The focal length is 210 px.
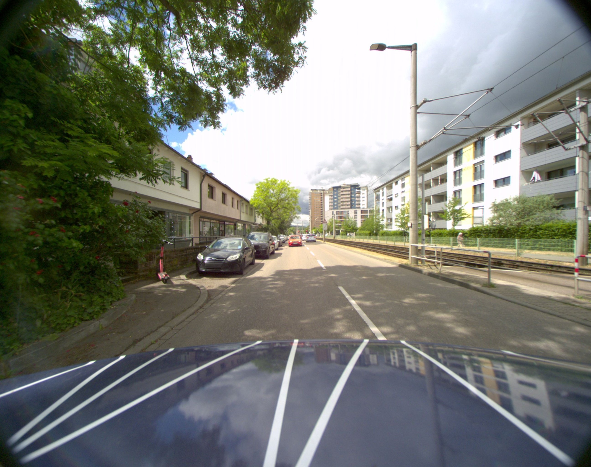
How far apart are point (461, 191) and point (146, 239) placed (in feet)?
117

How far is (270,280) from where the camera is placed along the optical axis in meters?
7.83

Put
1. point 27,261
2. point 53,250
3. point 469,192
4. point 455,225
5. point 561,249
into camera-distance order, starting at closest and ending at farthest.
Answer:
point 27,261, point 53,250, point 561,249, point 455,225, point 469,192

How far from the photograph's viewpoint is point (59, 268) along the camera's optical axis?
2.83m

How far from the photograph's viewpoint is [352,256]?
14.8 m

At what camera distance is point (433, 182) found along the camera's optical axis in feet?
112

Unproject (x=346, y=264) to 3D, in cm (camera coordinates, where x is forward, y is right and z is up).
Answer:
(1140, 275, -155)

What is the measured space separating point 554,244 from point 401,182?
3196 centimetres

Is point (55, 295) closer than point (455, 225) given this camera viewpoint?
Yes

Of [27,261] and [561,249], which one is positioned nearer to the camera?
[27,261]

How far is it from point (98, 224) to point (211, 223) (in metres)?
17.9

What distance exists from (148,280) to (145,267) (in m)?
0.43

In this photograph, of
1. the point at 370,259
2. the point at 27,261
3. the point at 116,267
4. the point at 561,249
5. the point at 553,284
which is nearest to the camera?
the point at 27,261

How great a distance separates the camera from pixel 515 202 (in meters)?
17.2

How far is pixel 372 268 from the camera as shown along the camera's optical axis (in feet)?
32.4

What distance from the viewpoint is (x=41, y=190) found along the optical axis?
8.75 ft

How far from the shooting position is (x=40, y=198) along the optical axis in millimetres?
2552

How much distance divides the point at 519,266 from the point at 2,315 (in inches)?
677

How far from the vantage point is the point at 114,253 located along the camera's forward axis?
4.10m

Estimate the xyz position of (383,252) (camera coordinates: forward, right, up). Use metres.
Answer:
(19.89, 8.29, -1.55)

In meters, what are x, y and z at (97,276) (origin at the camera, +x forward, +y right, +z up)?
(3.93, -3.76, -0.78)

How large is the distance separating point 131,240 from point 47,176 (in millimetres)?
1994

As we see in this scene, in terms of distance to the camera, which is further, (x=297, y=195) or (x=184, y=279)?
(x=297, y=195)
